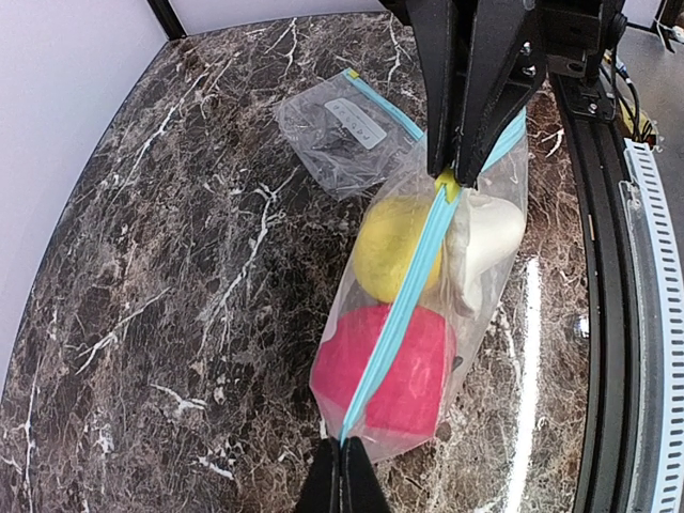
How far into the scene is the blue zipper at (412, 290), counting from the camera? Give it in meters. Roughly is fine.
It's 0.13 meters away.
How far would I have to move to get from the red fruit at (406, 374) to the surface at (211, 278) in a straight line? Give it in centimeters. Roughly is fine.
Looks like 27 centimeters.
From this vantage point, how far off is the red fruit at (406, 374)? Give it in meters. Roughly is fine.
Its depth is about 0.15 meters.
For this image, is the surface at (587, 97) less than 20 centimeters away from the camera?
No
